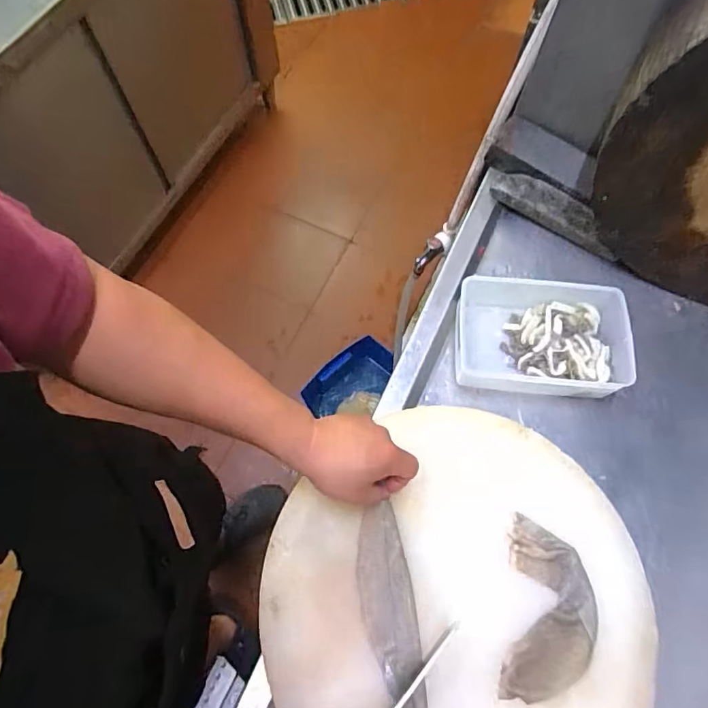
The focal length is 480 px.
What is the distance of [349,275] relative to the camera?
166.5 centimetres

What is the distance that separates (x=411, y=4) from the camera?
2.240 m

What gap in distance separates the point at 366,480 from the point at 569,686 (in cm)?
27.0

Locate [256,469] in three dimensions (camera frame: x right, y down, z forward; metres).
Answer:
(-0.270, 0.317, 1.323)

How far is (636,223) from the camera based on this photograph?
620mm

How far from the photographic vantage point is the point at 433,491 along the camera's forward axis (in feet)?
1.778

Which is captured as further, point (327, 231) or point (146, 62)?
point (327, 231)

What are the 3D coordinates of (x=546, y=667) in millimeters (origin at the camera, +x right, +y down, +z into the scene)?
(182, 299, 476)

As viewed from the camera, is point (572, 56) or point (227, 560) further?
point (227, 560)

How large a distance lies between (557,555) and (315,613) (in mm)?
256

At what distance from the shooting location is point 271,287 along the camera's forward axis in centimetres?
165.2

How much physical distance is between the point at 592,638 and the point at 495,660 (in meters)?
0.095

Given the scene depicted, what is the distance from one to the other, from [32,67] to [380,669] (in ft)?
4.757

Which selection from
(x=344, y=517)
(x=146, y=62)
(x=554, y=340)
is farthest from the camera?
(x=146, y=62)

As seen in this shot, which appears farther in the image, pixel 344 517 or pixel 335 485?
pixel 344 517

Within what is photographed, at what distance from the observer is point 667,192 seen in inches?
22.35

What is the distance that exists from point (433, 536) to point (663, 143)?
0.486 meters

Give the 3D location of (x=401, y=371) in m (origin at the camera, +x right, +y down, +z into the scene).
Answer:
(0.059, 0.022, 0.623)

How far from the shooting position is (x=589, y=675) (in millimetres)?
470

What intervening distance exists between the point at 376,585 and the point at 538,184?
0.581 meters

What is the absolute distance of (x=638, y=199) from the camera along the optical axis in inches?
23.15

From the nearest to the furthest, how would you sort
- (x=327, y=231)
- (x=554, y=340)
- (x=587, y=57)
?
(x=554, y=340) < (x=587, y=57) < (x=327, y=231)

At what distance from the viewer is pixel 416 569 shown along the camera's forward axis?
522 millimetres
